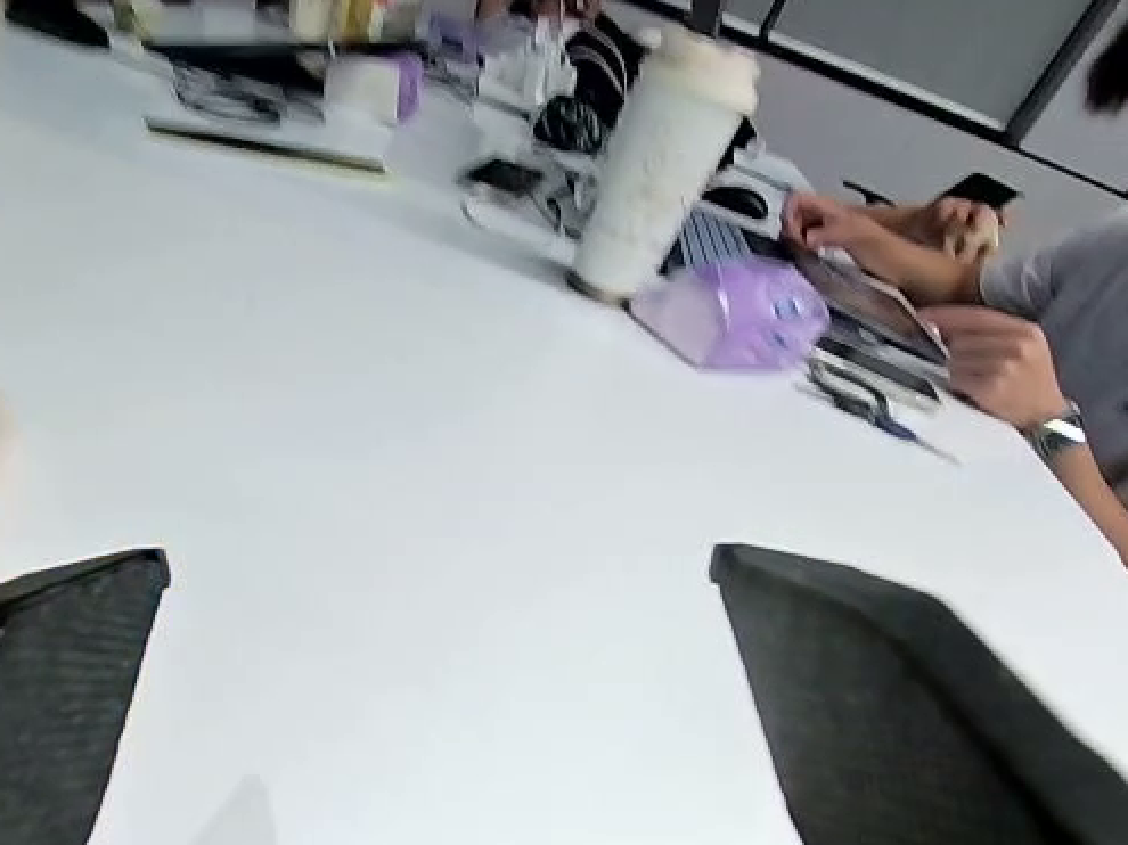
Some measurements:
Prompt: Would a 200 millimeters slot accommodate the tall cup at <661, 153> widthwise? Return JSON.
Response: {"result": true}

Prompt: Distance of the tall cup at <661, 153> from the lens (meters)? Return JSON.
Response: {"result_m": 0.483}

